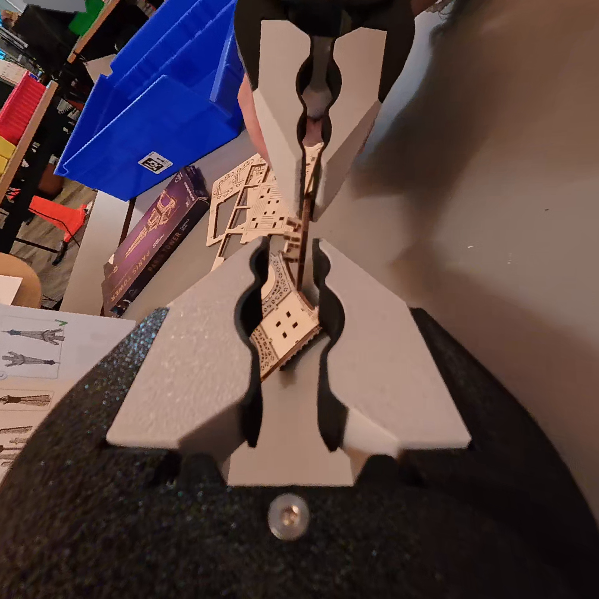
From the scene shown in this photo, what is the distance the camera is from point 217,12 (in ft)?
1.452

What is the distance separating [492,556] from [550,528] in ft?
0.045

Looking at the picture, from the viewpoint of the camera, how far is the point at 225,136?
1.322 feet

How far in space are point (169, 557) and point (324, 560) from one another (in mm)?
20

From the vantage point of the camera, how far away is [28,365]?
1.071 ft

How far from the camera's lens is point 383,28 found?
16.7cm

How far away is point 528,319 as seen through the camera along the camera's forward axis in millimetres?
169

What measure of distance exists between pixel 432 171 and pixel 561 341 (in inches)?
5.01

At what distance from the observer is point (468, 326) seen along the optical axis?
0.605 ft

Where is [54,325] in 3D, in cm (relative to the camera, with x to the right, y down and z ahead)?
(-22.3, 2.1, 31.4)

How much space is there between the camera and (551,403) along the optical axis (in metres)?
0.154

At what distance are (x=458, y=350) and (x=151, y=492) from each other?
0.230 feet

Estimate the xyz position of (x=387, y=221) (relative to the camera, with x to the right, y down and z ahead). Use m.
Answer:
(0.061, -0.055, 0.236)

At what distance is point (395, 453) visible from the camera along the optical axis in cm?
6.6

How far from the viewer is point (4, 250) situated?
4.887 feet

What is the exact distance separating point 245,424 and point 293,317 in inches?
6.75

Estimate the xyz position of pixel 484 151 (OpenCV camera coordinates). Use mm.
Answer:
(114, -92, 209)

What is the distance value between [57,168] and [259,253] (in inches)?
20.06
